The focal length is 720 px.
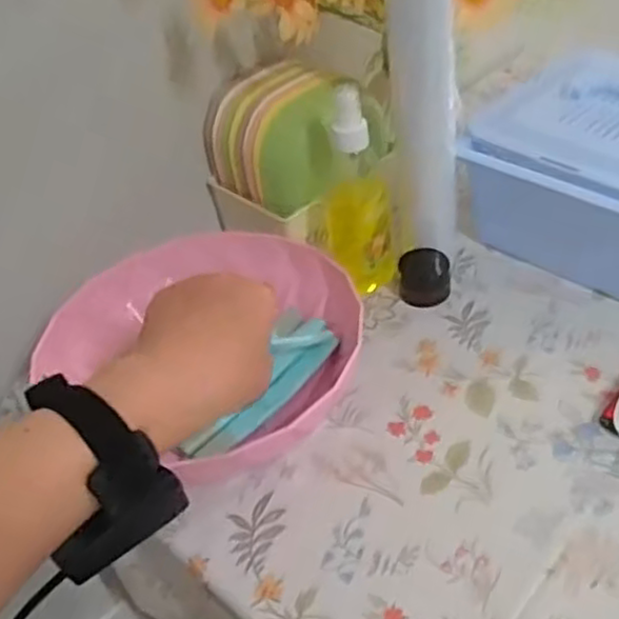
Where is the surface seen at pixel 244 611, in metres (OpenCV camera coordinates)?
(-0.037, 0.181, 0.444)

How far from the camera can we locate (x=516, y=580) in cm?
42.7

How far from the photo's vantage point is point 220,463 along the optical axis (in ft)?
1.554

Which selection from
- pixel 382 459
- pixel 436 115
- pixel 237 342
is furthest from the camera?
pixel 436 115

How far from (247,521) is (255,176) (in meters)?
0.304

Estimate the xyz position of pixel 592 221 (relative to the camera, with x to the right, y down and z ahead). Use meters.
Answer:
(0.258, -0.081, 0.636)

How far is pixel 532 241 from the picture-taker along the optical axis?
658 mm

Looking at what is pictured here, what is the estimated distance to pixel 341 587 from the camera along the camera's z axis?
442 mm

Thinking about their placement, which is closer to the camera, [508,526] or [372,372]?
[508,526]

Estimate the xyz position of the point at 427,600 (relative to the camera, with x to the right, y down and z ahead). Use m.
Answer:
(0.072, 0.173, 0.428)

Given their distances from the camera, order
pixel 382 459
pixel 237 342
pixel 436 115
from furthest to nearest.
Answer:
pixel 436 115, pixel 382 459, pixel 237 342

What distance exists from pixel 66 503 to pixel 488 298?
15.63 inches

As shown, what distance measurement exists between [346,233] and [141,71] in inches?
8.73

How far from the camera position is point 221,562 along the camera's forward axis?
1.540 ft

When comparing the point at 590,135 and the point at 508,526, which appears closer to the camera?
the point at 508,526

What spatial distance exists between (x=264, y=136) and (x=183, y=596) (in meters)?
0.386

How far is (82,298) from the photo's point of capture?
587 millimetres

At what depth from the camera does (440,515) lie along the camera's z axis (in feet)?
1.539

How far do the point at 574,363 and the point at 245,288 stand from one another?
0.271 meters

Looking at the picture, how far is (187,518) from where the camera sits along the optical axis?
498 mm

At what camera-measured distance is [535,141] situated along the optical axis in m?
0.601

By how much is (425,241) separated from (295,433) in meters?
0.245

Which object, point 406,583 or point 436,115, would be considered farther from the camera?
point 436,115
